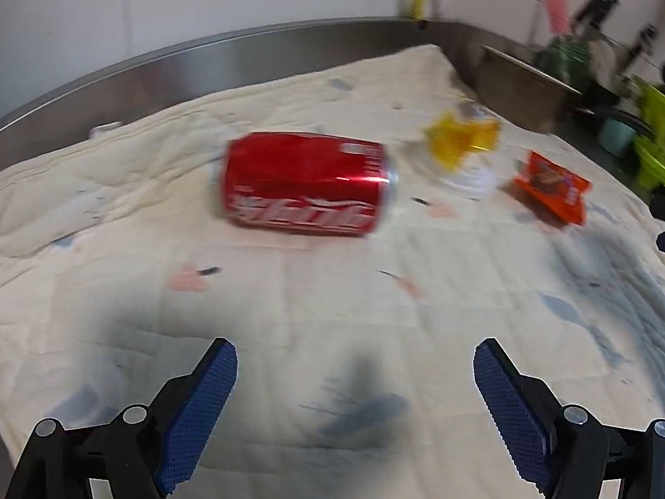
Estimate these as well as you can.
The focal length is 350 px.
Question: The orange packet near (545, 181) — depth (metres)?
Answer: Roughly 0.318 metres.

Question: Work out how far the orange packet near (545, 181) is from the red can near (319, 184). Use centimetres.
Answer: About 24.6 centimetres.

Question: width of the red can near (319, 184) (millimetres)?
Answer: It measures about 64 millimetres.

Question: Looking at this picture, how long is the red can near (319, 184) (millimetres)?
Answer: It measures roughly 107 millimetres.

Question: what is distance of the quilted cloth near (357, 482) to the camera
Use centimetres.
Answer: 13.8 centimetres, roughly.

